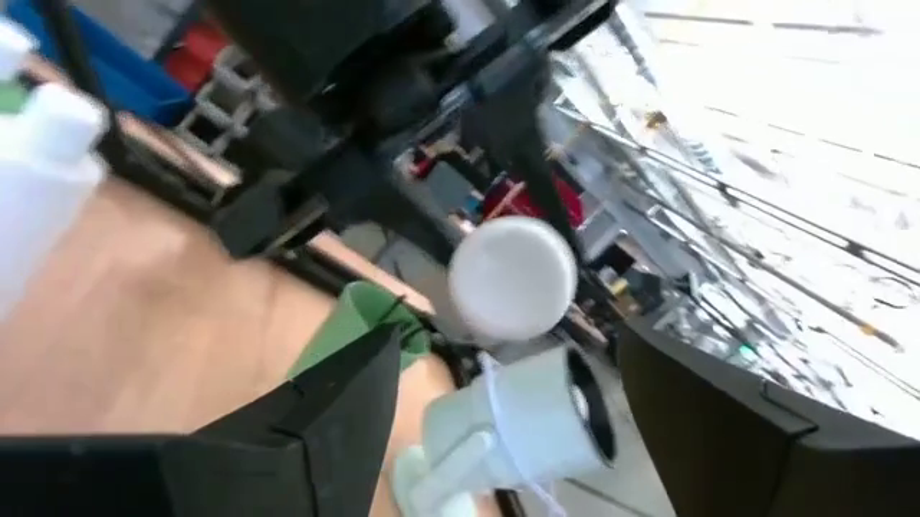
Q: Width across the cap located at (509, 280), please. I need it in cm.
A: 3.3 cm
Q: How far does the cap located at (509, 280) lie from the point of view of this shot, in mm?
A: 117 mm
